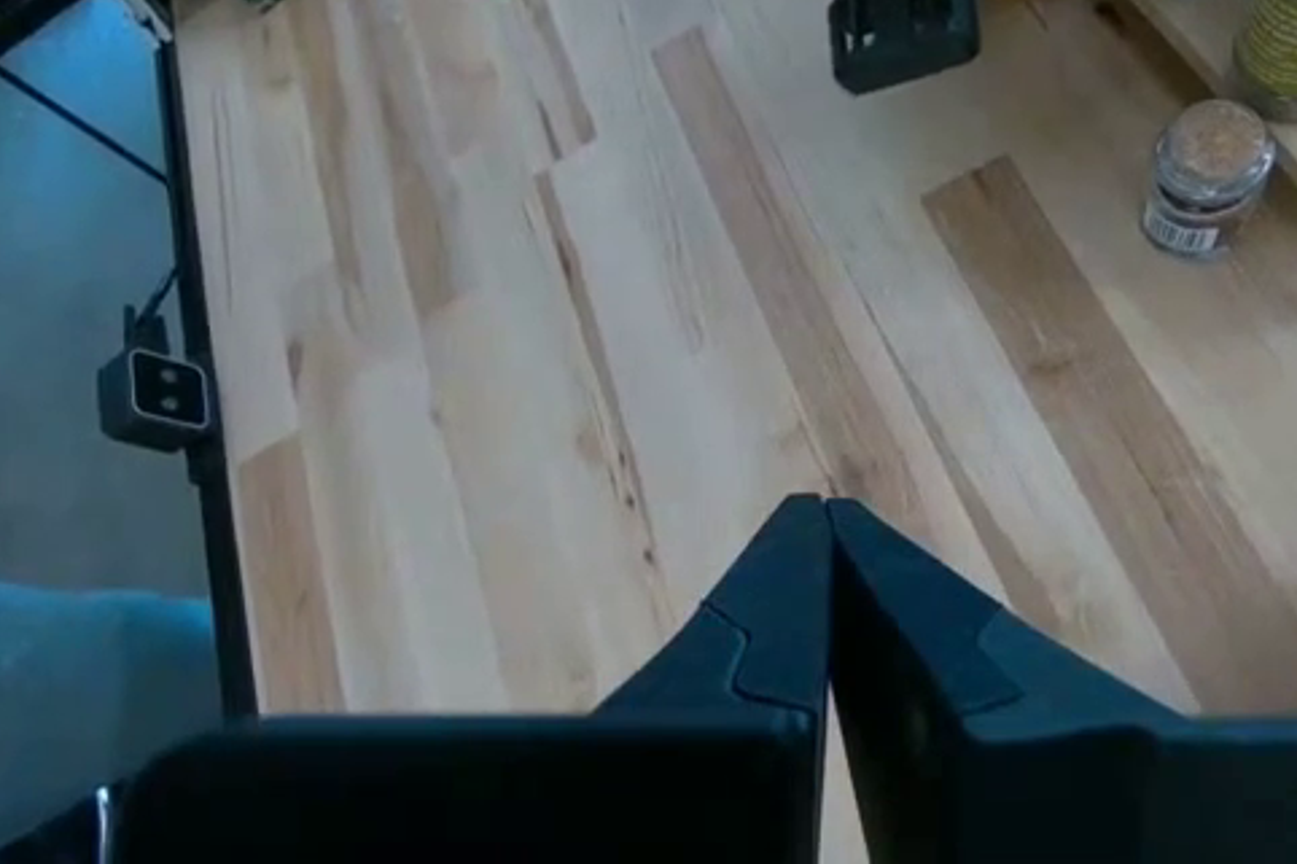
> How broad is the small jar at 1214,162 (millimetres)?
I'd say 38 millimetres.
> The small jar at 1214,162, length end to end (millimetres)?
I make the small jar at 1214,162 about 60 millimetres.
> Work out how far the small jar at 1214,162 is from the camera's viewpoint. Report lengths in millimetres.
It's roughly 303 millimetres from the lens.
